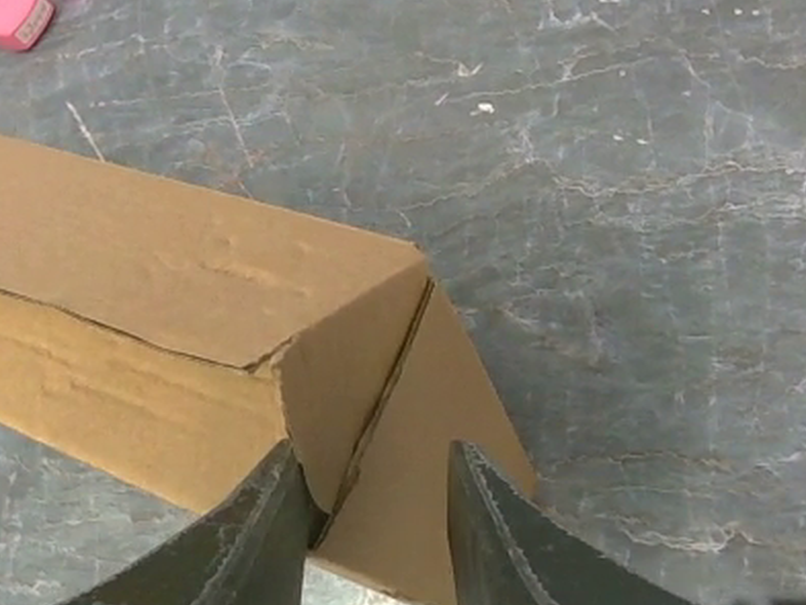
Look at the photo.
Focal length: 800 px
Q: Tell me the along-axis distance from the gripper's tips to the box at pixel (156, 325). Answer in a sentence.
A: In the pointing direction, the distance still to close between the jaws and the box at pixel (156, 325) is 2.5 centimetres.
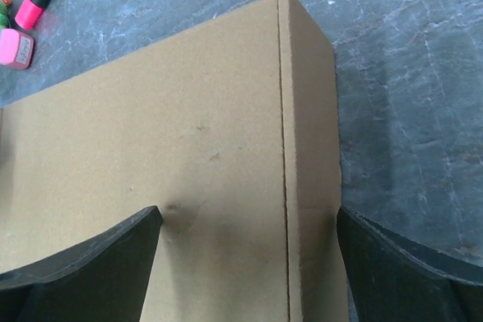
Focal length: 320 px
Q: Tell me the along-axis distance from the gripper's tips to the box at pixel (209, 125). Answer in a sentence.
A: In the pointing direction, the distance still to close between the jaws and the box at pixel (209, 125) is 2.6 centimetres.
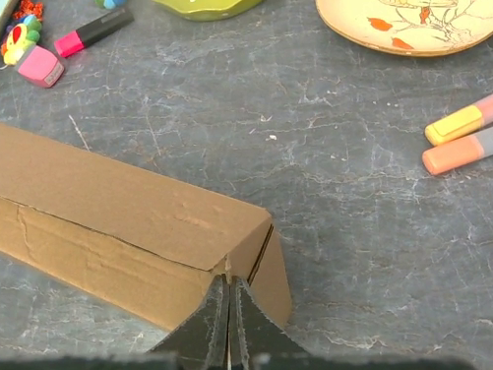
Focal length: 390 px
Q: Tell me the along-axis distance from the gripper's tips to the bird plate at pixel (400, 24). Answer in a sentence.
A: In the pointing direction, the distance still to close between the jaws and the bird plate at pixel (400, 24) is 33.0 centimetres.
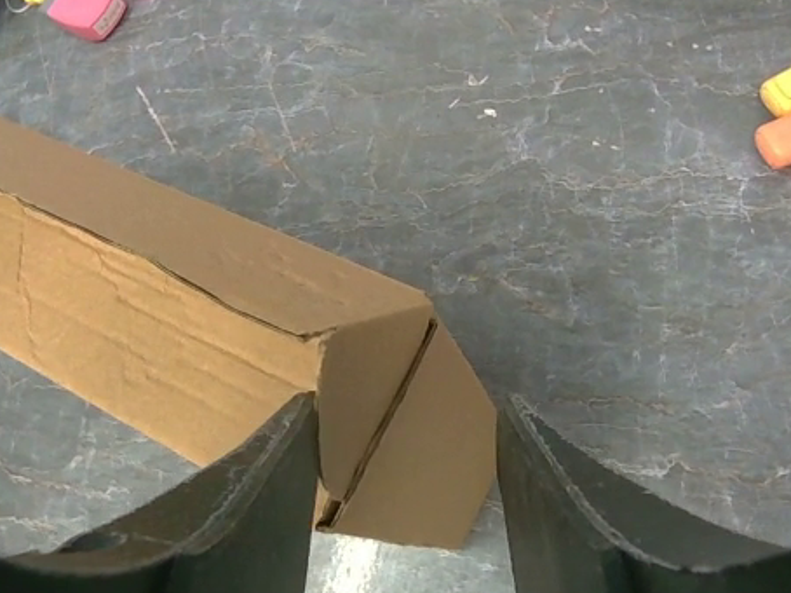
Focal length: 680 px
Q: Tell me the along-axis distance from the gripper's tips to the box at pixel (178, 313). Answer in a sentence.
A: In the pointing direction, the distance still to close between the jaws and the box at pixel (178, 313) is 3.2 centimetres.
